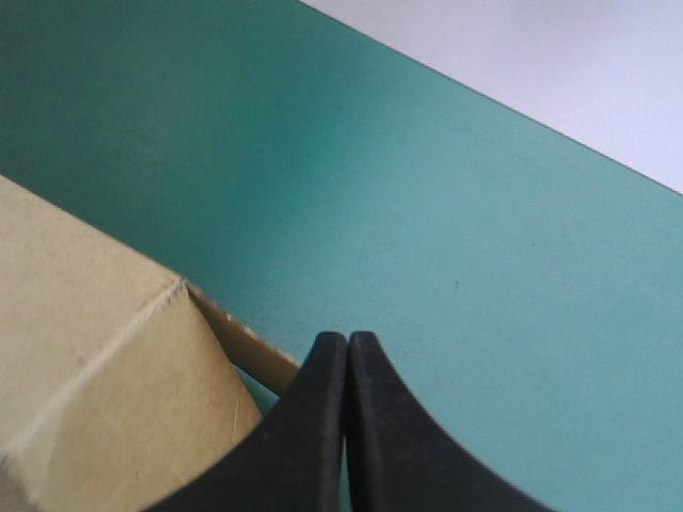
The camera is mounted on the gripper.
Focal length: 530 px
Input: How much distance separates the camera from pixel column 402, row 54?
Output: about 60.6 centimetres
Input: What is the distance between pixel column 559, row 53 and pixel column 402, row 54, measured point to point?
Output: about 18.5 centimetres
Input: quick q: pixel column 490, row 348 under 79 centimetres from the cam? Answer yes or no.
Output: yes
